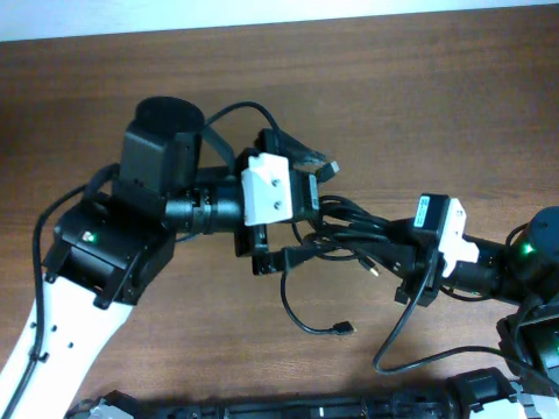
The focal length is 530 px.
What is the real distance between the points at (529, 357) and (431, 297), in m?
0.098
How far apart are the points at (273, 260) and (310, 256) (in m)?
0.036
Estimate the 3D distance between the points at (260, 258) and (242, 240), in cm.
2.9
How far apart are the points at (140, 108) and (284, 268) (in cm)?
19.2
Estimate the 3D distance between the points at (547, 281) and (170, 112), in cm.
35.4
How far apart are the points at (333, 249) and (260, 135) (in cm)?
13.7
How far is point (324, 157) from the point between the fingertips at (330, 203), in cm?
4.8
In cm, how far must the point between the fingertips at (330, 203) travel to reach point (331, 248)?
5.2
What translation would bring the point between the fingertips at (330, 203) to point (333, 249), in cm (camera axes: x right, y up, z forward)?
0.1, -4.8, -2.2
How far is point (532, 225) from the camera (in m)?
0.457
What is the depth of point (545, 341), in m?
0.475
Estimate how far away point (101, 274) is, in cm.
40.8
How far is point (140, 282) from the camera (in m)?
0.424
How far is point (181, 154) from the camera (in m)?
0.436
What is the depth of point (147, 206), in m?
0.446
